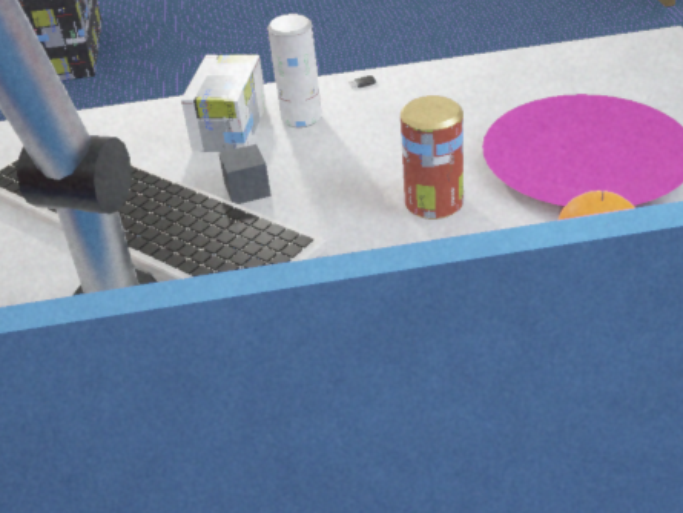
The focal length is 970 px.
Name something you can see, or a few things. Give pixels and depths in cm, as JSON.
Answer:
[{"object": "plate", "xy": [590, 149], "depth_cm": 112.8}, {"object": "box", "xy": [224, 103], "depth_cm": 115.2}, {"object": "can", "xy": [433, 155], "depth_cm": 99.8}]

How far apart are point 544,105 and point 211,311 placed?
32.00 inches

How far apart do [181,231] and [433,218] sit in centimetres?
27.4

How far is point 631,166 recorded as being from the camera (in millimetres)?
1095

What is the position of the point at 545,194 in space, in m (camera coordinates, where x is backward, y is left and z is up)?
(-1.052, -0.223, 0.068)

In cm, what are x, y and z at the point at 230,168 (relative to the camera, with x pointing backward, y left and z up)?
(-108.6, 12.4, 9.9)

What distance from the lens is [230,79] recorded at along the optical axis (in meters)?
1.19

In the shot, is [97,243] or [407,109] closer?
[97,243]

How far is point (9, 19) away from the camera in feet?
2.30

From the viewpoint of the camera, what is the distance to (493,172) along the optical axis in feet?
3.57

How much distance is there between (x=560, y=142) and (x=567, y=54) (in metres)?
0.23

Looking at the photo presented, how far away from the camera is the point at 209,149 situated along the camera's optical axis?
1.20 metres

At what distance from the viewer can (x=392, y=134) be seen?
119.8cm

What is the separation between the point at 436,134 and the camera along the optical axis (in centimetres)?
98.2

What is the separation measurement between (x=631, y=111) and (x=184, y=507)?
81.6cm

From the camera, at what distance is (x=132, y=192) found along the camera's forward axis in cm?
111.5

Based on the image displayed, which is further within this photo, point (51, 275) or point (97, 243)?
point (51, 275)
